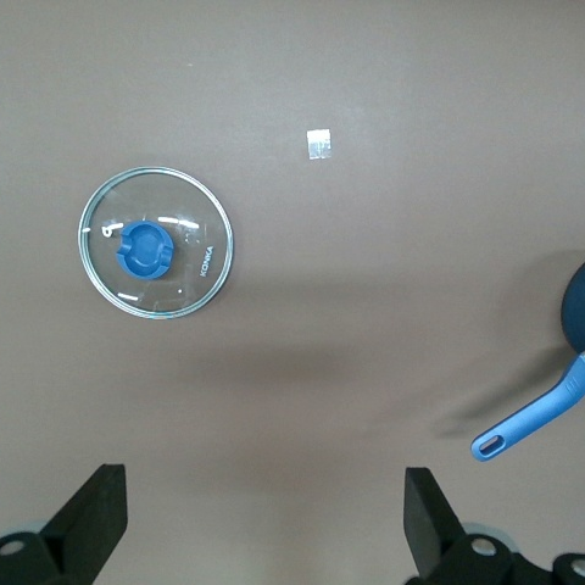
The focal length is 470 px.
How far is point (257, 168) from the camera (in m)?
0.524
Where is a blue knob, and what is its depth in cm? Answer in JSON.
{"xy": [145, 250], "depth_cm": 49.6}
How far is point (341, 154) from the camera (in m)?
0.524
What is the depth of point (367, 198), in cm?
53.6
